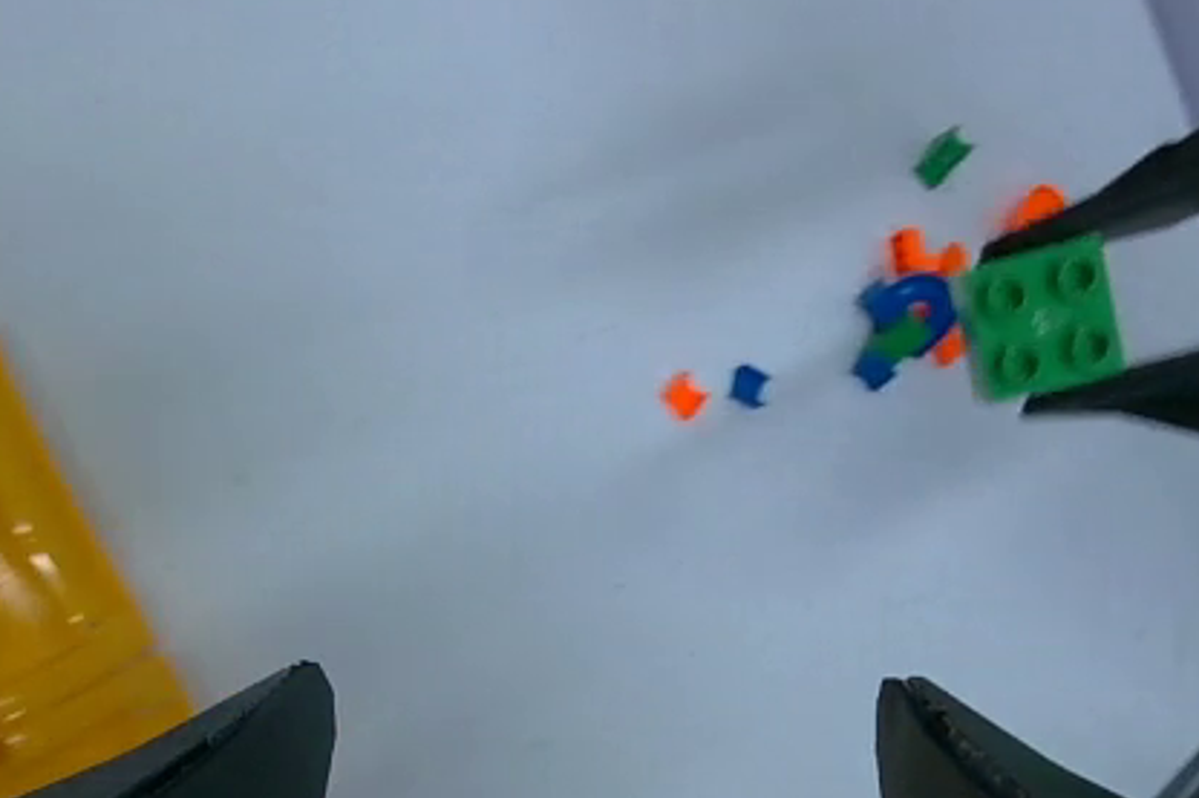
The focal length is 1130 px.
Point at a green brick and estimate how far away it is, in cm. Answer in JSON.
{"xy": [1041, 309], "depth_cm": 25.4}
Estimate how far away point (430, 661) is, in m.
0.441
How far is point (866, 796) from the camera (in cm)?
55.7
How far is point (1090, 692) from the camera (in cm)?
66.2
